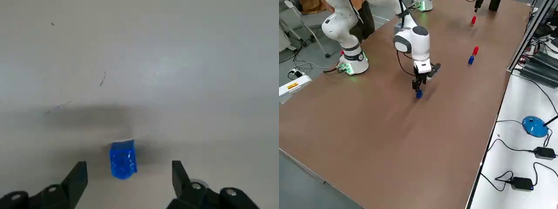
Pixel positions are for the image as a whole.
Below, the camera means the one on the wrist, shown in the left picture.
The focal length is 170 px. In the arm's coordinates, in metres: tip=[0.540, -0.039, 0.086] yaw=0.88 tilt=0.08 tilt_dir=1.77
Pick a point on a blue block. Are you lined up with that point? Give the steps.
Blue block: at (122, 159)
Going straight down, the gripper lands at: (131, 149)
Gap right in the picture: about -0.009 m
Gap up in the picture: about -0.008 m
Picture right, in the arm's axes = (cos(yaw), sin(yaw)) = (cos(0.88), sin(0.88)) = (0.637, 0.771)
Picture up, in the arm's axes = (-sin(yaw), cos(yaw)) = (-0.771, 0.637)
Move = gap right * picture right + gap up * picture up = -0.009 * (0.637, 0.771) + (-0.008) * (-0.771, 0.637) = (0.000, -0.012) m
New position = tip + move = (0.540, -0.039) + (0.000, -0.012) = (0.540, -0.051) m
Distance to move = sqrt(0.000^2 + (-0.012)^2) = 0.012 m
Lined up (within 0.02 m)? 0.012 < 0.02, so yes
